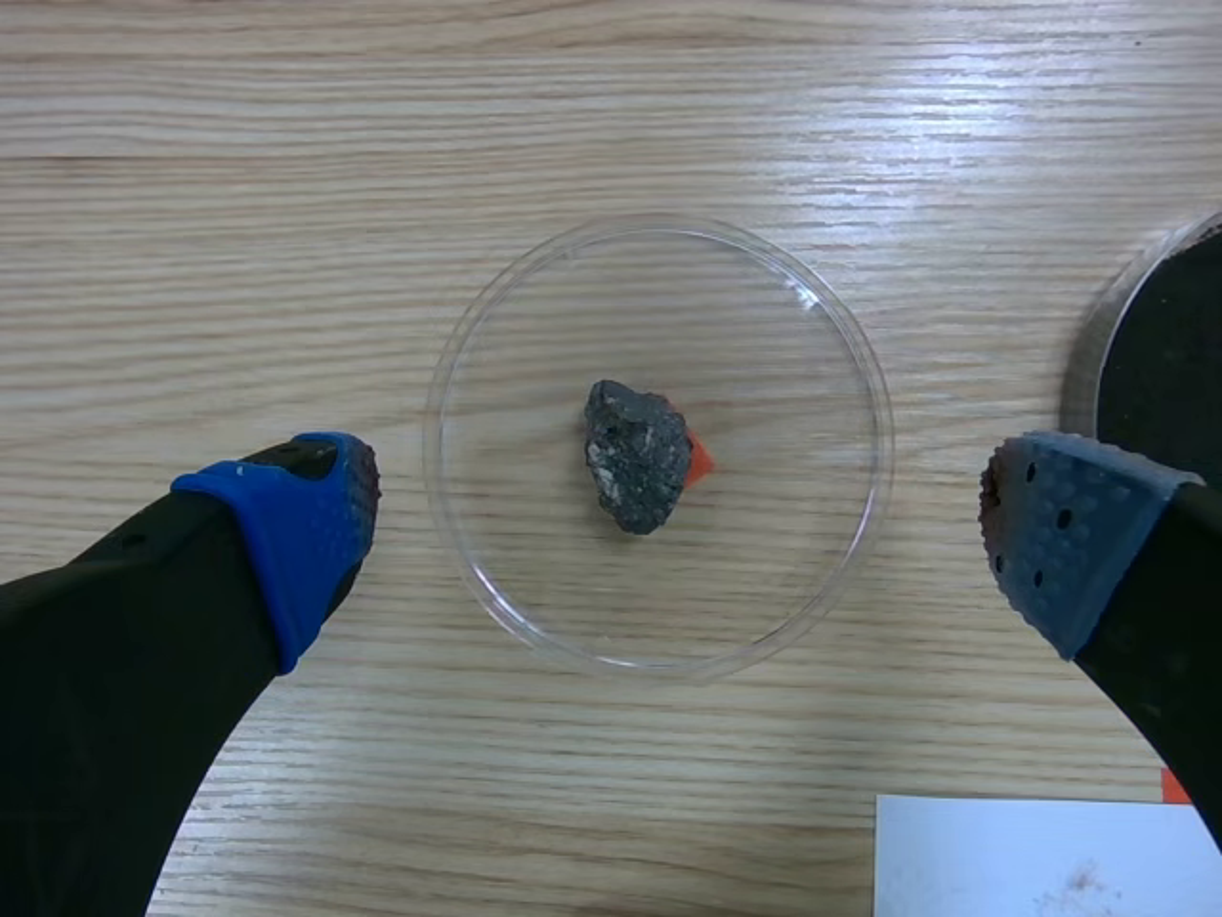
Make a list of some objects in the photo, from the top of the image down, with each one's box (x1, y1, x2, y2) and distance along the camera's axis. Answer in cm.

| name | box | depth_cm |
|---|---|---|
| clear petri dish | [1060, 212, 1222, 453] | 14.4 |
| round container | [1060, 214, 1222, 485] | 14.2 |
| round container | [426, 216, 892, 678] | 15.2 |
| dark gray rock | [584, 380, 691, 535] | 14.2 |
| orange sticker | [684, 430, 714, 487] | 15.4 |
| white paper | [874, 797, 1222, 917] | 15.3 |

